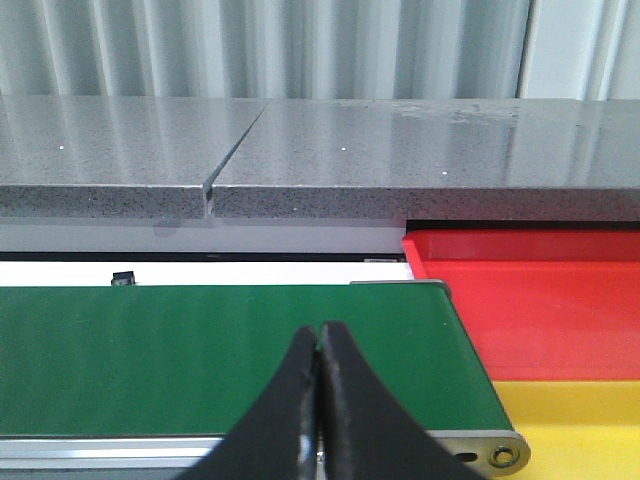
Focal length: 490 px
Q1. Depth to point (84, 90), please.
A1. About 1122 mm

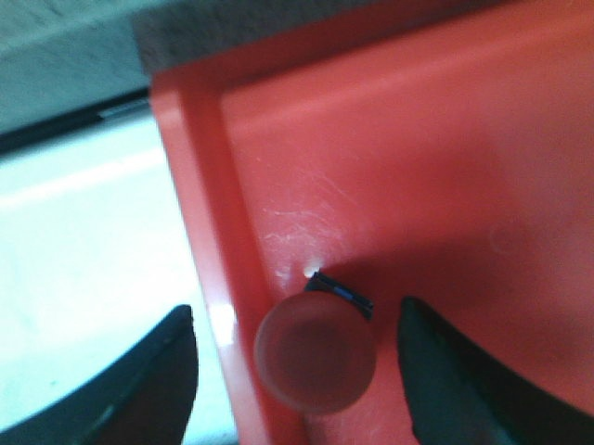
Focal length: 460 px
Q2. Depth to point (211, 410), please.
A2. About 218 mm

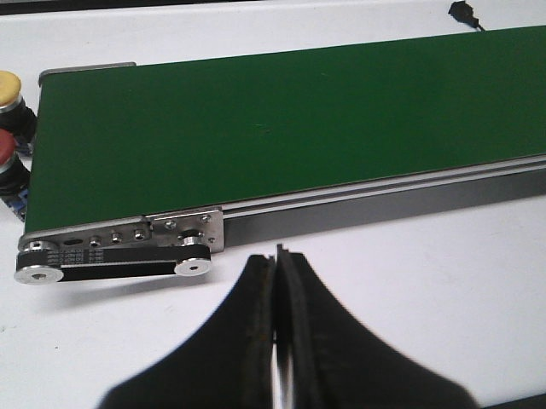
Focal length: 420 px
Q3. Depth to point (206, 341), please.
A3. About 73 mm

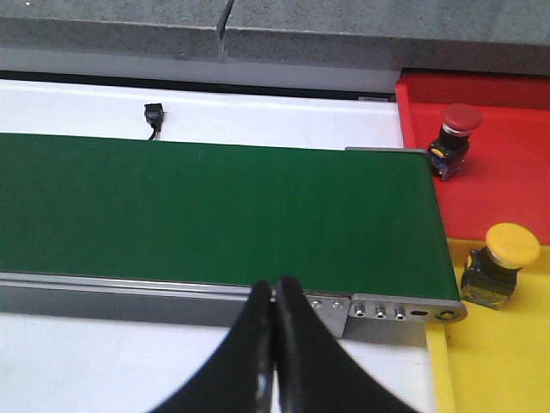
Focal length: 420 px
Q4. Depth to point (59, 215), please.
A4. About 349 mm

